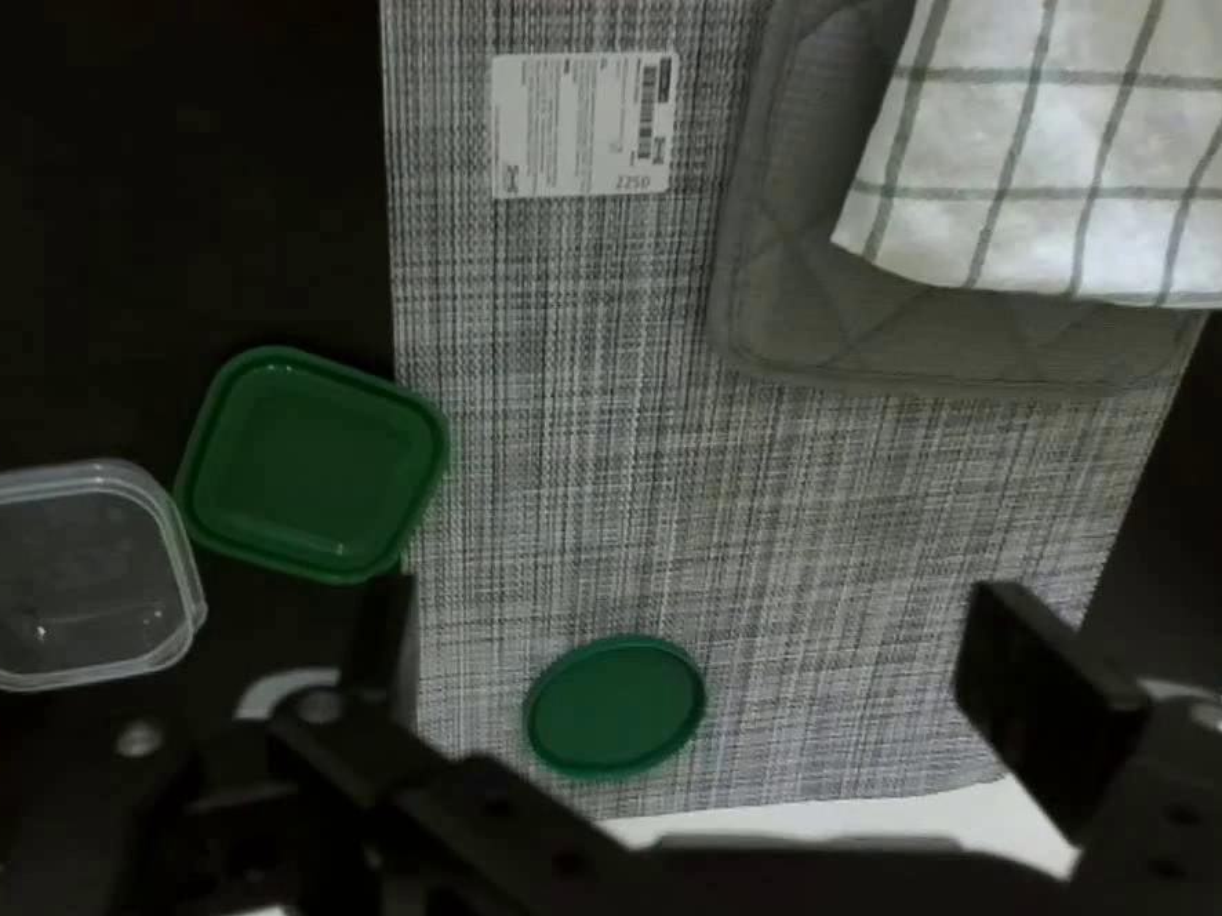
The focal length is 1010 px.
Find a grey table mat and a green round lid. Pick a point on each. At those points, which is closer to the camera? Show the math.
Grey table mat: pixel (553, 331), depth ≈ 36.9 cm
Green round lid: pixel (613, 707), depth ≈ 47.6 cm
Compare the depths: 36.9 < 47.6
Answer: grey table mat
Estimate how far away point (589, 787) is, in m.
0.507
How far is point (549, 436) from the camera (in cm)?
39.3
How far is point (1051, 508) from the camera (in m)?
0.452
